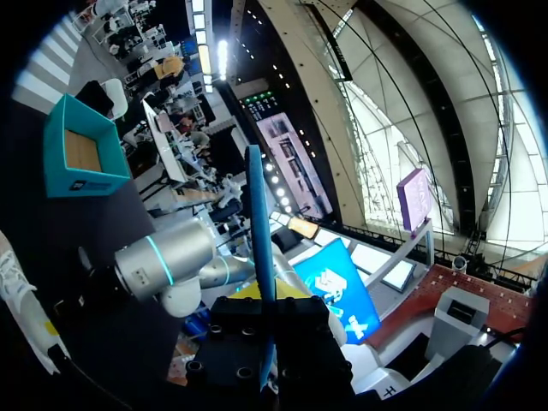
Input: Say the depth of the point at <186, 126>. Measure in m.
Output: 2.89
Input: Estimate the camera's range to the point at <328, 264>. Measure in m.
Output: 1.33
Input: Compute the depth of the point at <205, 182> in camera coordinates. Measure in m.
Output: 4.04
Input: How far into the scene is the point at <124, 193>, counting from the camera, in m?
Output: 0.67
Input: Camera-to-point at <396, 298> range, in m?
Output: 1.92
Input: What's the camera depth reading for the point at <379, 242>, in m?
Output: 4.16
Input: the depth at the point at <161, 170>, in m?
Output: 2.21
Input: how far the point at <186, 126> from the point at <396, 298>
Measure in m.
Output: 4.56
